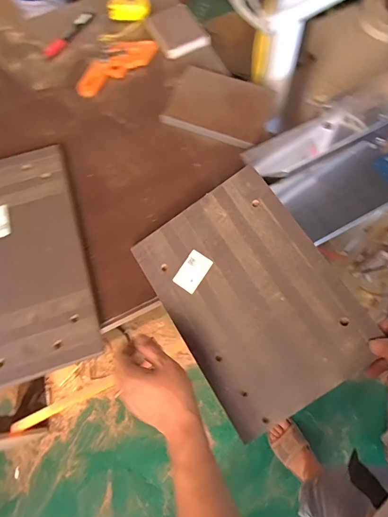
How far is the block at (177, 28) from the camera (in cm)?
78.6
